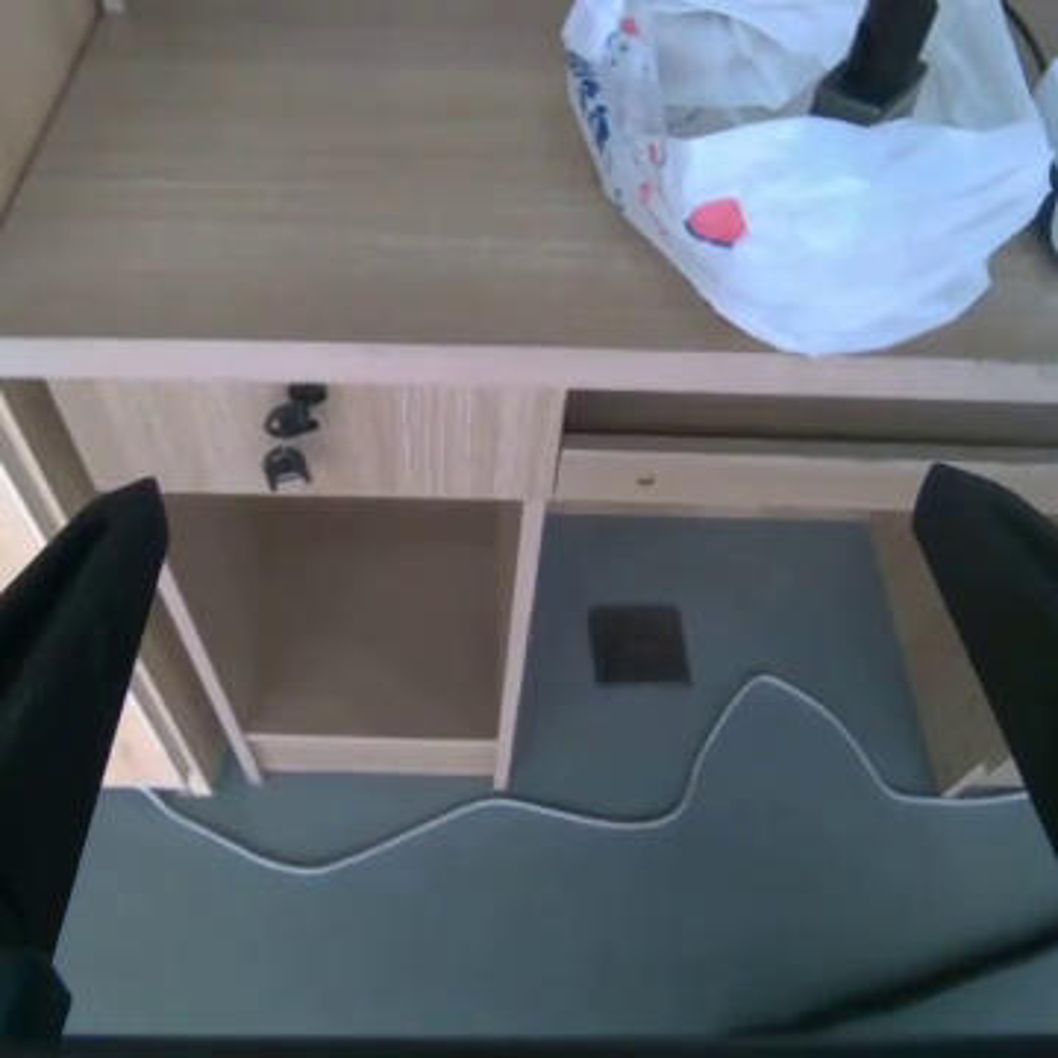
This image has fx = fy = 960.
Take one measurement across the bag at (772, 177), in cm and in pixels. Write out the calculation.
Actual span ≈ 22.1 cm
Edge pixels: (603, 177), (1047, 177)
Span in the image = 1047 − 603 = 444 px
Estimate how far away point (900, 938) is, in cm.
99.9
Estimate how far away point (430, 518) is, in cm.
113.6
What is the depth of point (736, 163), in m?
0.426
